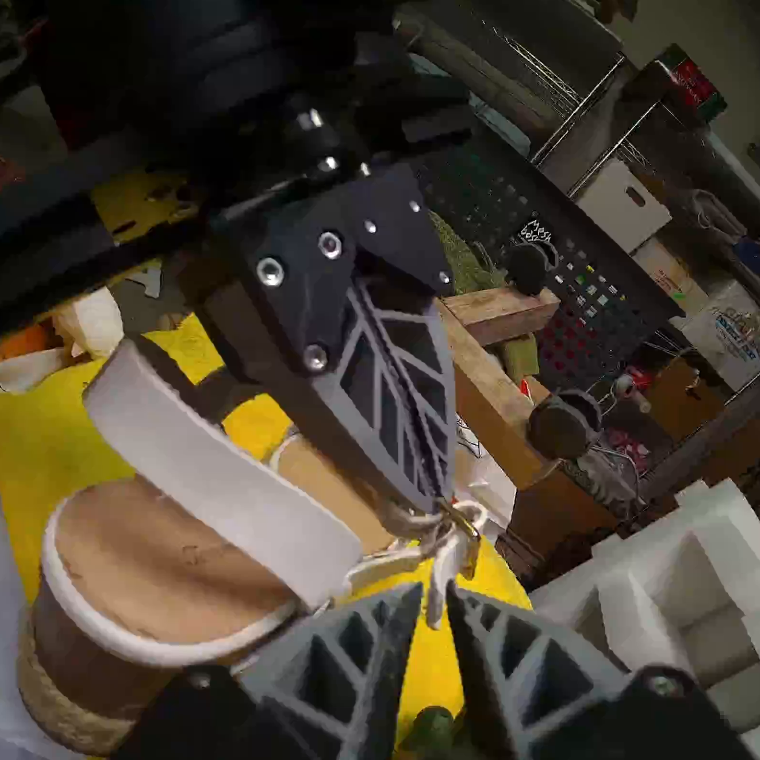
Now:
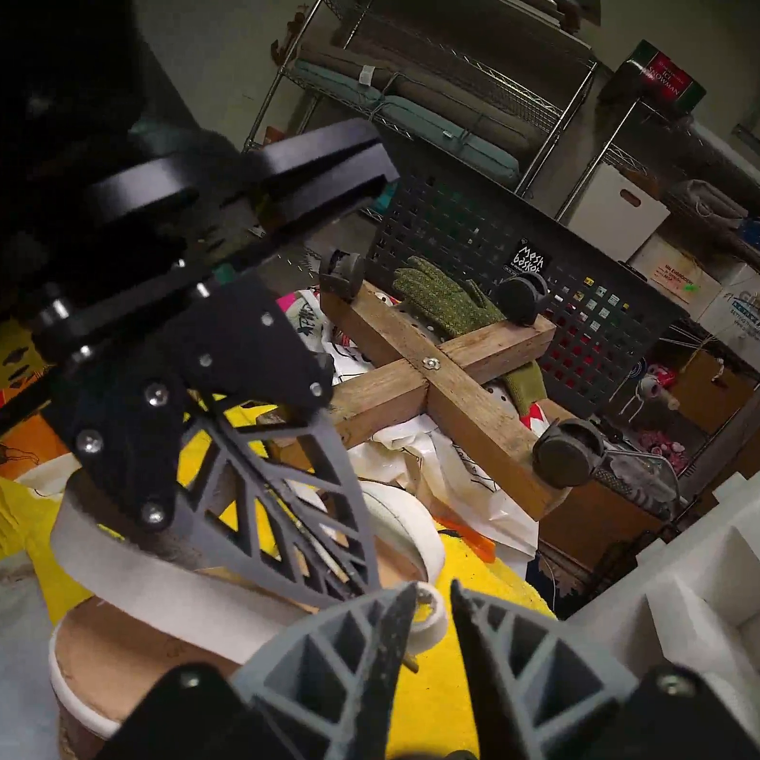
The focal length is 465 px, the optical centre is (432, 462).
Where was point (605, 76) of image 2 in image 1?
[629, 73]
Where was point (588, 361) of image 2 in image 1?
[580, 345]
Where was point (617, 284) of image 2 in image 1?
[620, 273]
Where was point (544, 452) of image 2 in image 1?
[542, 419]
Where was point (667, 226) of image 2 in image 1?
[667, 231]
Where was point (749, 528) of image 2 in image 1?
[706, 534]
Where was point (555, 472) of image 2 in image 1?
[551, 441]
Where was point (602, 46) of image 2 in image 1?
[631, 43]
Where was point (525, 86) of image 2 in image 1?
[549, 68]
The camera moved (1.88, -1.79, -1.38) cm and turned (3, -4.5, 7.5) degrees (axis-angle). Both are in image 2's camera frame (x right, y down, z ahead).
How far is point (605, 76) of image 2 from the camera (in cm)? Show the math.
In image 1: (629, 73)
Lens distortion: too large to triangulate
Depth by eye ≈ 180.1 cm
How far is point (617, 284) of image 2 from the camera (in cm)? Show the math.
In image 1: (620, 273)
Lens distortion: small
Without the rotation = (620, 273) rotated by (-3, 4.5, -7.5) degrees = (634, 270)
Shift in x = 634 − 617 = 17 px
Pixels from centre = 634 − 432 = 202 px
Depth = (focal length × move right − pixels from centre × move ahead) / shift = (465 × 1.88 − 202 × (-1.38)) / 17 = (874.2 − (-278.76)) / 17 = 1152.96 / 17 = 67.8 cm
